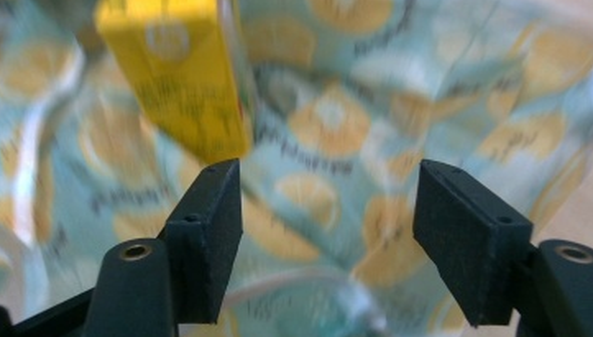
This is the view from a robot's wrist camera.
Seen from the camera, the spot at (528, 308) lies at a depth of 65 millimeters.
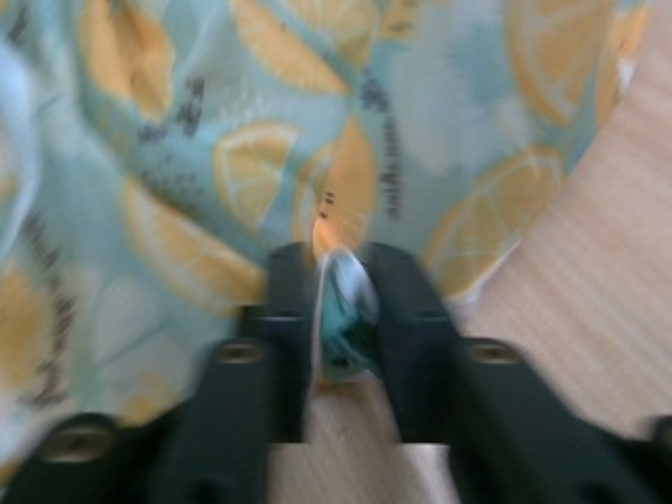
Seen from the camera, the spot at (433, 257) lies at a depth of 105 millimeters.
